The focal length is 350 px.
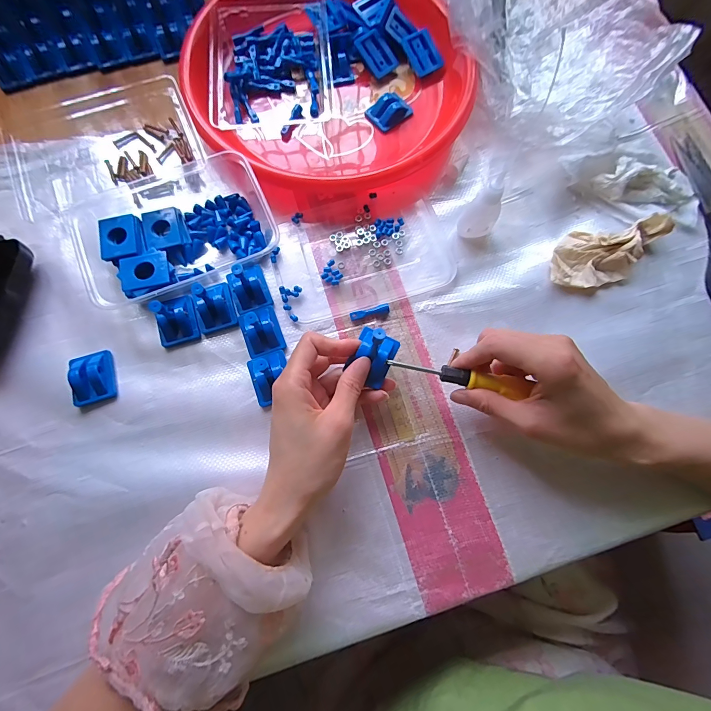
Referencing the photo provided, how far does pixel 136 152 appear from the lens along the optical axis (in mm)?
374

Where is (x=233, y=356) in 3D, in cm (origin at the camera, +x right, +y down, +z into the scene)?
(-11.1, 0.1, 32.2)

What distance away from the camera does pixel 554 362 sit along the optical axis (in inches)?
9.07

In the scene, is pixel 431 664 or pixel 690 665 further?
pixel 690 665

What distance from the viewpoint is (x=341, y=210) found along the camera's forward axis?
0.36m

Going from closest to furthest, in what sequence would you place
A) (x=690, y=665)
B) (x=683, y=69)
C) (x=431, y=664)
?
(x=431, y=664)
(x=683, y=69)
(x=690, y=665)

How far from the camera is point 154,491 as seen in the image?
0.953 feet

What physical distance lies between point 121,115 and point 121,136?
0.03 meters

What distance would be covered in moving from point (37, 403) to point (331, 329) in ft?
0.87

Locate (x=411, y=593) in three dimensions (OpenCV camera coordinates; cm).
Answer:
(4.4, 18.6, 27.6)

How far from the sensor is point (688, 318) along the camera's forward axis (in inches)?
13.35

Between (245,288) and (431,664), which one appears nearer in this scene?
(245,288)

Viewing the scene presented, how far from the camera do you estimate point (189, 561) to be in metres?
0.21

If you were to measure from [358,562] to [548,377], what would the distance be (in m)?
0.20

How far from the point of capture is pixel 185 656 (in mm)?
202

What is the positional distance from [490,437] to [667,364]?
0.18m

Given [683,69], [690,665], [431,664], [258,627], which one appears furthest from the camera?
[690,665]

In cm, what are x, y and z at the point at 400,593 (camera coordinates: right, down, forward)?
(3.5, 18.7, 27.6)

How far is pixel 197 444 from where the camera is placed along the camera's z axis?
30.1 centimetres

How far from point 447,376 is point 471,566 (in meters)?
0.15

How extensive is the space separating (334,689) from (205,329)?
0.45 m

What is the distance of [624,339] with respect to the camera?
33.1 centimetres

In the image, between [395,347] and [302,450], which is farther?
[395,347]
